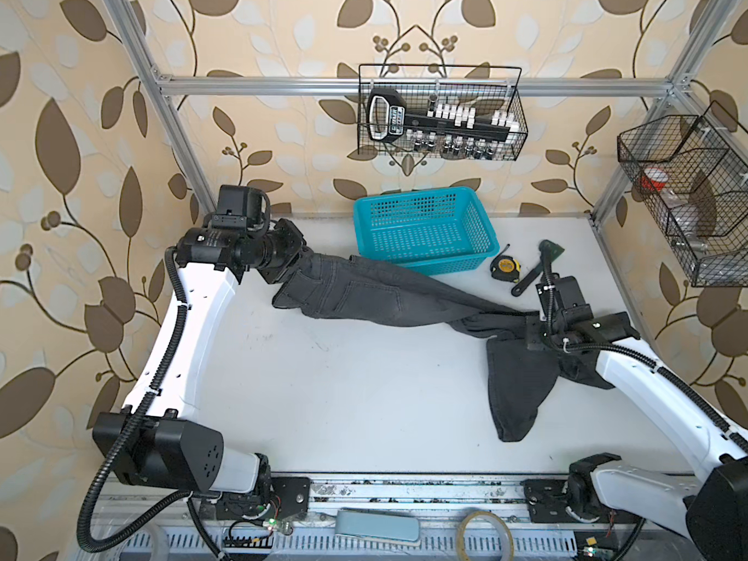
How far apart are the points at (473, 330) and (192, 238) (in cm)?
60.5
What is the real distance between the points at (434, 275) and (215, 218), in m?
0.637
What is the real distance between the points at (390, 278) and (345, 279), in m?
0.105
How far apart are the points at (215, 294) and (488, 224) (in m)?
0.772
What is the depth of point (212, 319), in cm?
48.3
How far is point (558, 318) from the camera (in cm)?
64.8
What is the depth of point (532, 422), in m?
0.832
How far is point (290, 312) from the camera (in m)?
0.981
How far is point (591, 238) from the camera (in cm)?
118.7
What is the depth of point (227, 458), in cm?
56.2
